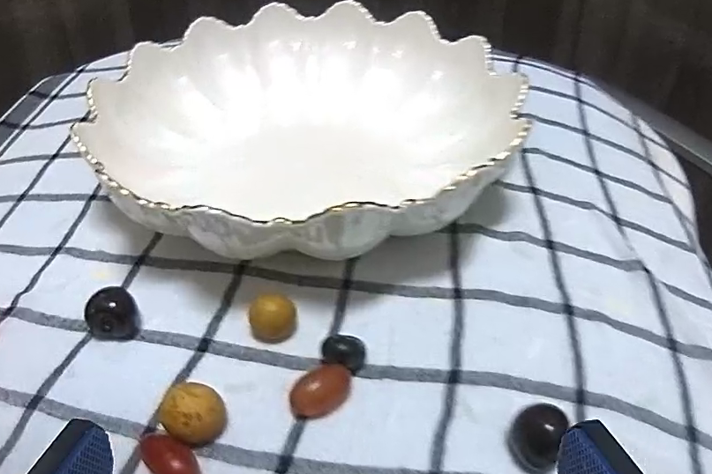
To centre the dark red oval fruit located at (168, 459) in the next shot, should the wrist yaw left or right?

left

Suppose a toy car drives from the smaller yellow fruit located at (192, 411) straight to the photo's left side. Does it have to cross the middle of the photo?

no

